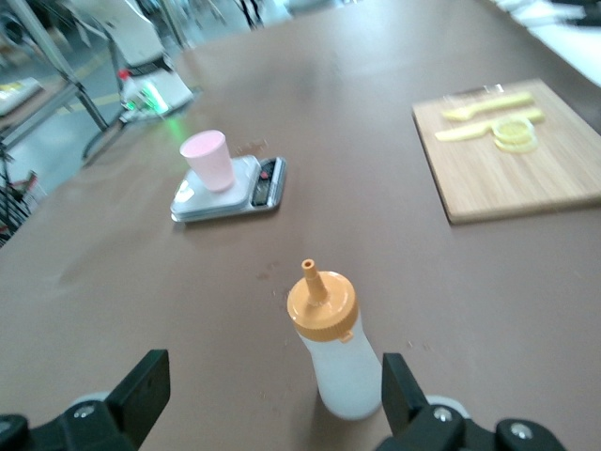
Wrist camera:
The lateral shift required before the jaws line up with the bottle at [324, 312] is 1.1 inches to the right.
